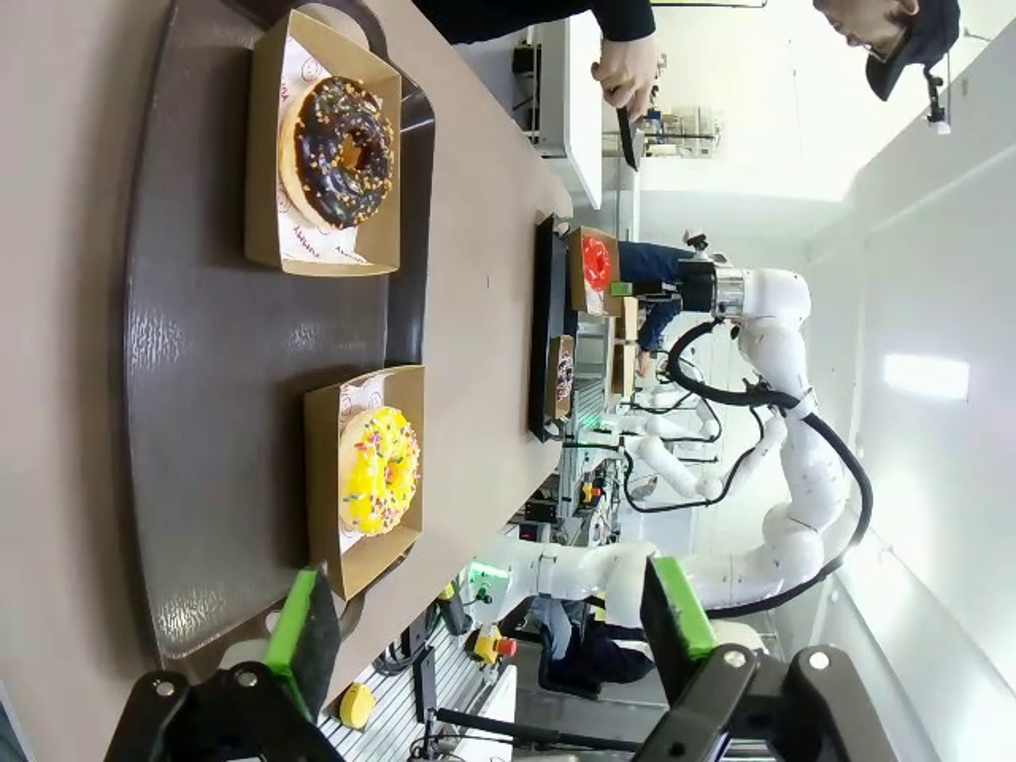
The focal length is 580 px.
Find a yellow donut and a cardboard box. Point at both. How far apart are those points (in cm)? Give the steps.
Yellow donut: pixel (378, 448), depth ≈ 38.5 cm
Cardboard box: pixel (340, 54), depth ≈ 30.6 cm
Gap across the image ≈ 24.9 cm
Depth gap = 38.5 - 30.6 = 7.9 cm
Distance = √(gap across the image² + depth gap²) = √(24.9² + 7.9²) = 26.1 cm
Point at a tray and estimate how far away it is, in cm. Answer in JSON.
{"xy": [230, 337], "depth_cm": 28.1}
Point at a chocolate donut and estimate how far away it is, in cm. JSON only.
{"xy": [337, 165], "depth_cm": 30.7}
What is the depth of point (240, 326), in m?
0.286
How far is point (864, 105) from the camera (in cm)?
320.0
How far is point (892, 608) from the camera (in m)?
2.446
